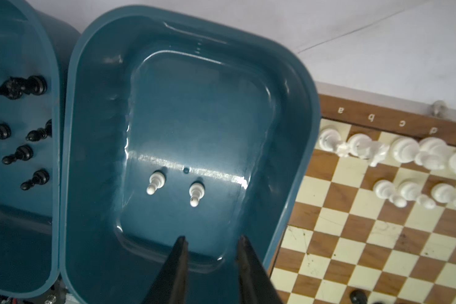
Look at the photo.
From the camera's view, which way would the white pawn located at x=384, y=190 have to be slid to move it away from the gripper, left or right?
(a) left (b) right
(b) right

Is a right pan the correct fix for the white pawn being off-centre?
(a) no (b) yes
(b) yes

